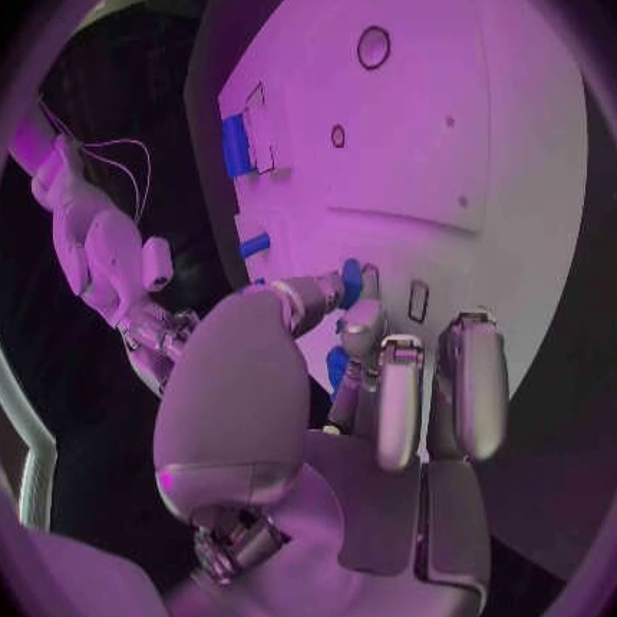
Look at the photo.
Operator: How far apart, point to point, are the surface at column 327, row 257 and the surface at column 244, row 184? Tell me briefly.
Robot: Around 18.2 centimeters, point to point.
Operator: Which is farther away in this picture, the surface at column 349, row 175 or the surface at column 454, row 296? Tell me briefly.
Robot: Farther: the surface at column 349, row 175
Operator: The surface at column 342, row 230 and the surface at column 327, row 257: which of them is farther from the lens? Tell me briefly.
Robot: The surface at column 327, row 257, by depth.
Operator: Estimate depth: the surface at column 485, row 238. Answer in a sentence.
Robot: It's 6.8 centimeters away.
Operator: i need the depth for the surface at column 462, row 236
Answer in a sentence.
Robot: That's 7.6 centimeters.
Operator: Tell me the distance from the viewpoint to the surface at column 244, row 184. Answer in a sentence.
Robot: Its depth is about 26.2 centimeters.
